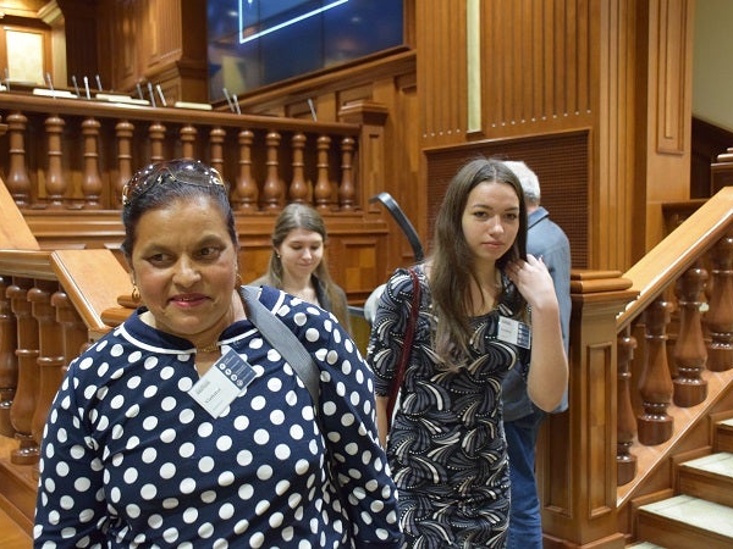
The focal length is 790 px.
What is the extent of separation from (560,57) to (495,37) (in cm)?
50

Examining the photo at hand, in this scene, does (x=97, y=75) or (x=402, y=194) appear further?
(x=97, y=75)

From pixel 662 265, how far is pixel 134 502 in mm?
2414

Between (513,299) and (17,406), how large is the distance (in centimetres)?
181

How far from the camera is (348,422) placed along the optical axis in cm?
124

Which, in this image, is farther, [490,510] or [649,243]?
[649,243]

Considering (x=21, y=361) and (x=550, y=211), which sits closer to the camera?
(x=21, y=361)

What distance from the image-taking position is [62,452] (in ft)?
3.69

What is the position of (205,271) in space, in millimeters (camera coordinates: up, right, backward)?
(4, -228, -1127)

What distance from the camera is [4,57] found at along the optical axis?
33.6 feet

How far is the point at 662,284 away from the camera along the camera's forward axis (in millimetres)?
2953

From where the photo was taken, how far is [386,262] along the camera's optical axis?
213 inches

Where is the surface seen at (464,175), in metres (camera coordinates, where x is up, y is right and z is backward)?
(0.24, 0.24, -1.92)

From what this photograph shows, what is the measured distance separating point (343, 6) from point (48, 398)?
4.30 metres

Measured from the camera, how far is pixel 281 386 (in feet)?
3.84

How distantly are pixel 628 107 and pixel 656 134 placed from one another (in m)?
0.21

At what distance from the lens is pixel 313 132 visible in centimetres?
524

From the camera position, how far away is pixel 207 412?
1.12 m

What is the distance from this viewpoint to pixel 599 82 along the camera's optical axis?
4088 millimetres

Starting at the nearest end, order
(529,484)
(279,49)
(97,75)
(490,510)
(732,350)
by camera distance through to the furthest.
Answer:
(490,510)
(529,484)
(732,350)
(279,49)
(97,75)

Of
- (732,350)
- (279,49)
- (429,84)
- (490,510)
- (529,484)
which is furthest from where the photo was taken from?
(279,49)

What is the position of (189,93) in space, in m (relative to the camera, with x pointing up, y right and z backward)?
(1.89, -1.84, -8.27)

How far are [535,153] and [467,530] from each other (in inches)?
119
